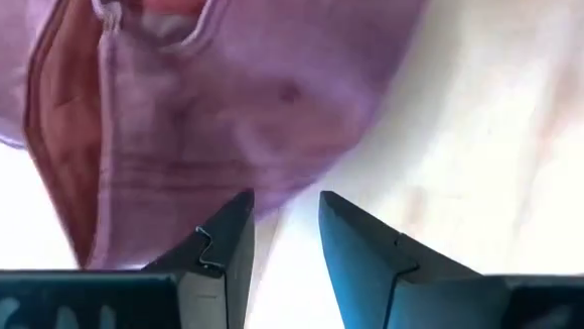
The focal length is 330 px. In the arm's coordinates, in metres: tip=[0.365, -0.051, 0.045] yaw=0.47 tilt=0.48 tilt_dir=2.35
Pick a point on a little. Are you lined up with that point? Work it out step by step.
Little: at (232, 137)
Going straight down, the gripper lands at: (302, 199)
Error right in the picture ≈ -0.033 m
Error up in the picture ≈ 0.030 m
Picture right, in the arm's axes = (cos(yaw), sin(yaw)) = (cos(0.47), sin(0.47)) = (0.892, 0.453)
Picture up, in the arm's axes = (-sin(yaw), cos(yaw)) = (-0.453, 0.892)
Move = error right × picture right + error up × picture up = -0.033 × (0.892, 0.453) + 0.030 × (-0.453, 0.892) = (-0.043, 0.012) m
Target = tip + move = (0.365, -0.051) + (-0.043, 0.012) = (0.322, -0.039) m
Distance to move = √((-0.043)² + 0.012²) = 0.045 m
Lined up (within 0.02 m)? 0.045 ≥ 0.02, so no
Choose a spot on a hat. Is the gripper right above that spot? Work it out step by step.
Hat: at (191, 97)
Going straight down, the gripper lands at: (302, 199)
Error right in the picture ≈ -0.052 m
Error up in the picture ≈ 0.050 m
Picture right, in the arm's axes = (cos(yaw), sin(yaw)) = (cos(0.47), sin(0.47)) = (0.892, 0.453)
Picture up, in the arm's axes = (-sin(yaw), cos(yaw)) = (-0.453, 0.892)
Move = error right × picture right + error up × picture up = -0.052 × (0.892, 0.453) + 0.050 × (-0.453, 0.892) = (-0.069, 0.021) m
Target = tip + move = (0.365, -0.051) + (-0.069, 0.021) = (0.296, -0.030) m
Distance to move = √((-0.069)² + 0.021²) = 0.072 m
Lined up (within 0.02 m)? 0.072 ≥ 0.02, so no
